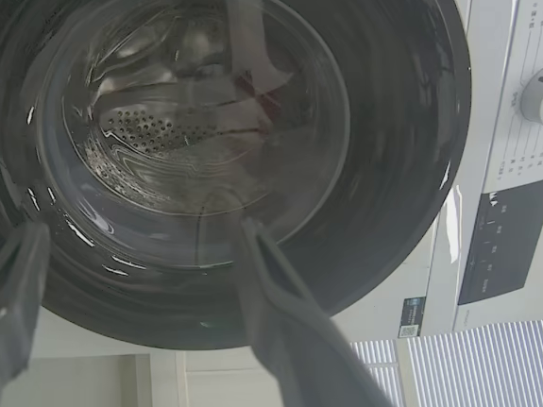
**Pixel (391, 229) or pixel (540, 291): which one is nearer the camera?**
pixel (391, 229)

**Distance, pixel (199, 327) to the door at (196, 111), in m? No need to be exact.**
0.25 m

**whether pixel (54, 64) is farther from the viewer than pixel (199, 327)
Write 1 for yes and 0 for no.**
0

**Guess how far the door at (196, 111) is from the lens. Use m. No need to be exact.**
0.48 m

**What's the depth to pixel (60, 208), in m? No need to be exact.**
0.47 m

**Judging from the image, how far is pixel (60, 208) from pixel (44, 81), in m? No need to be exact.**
0.14 m

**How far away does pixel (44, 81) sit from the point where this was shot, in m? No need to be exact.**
0.41 m

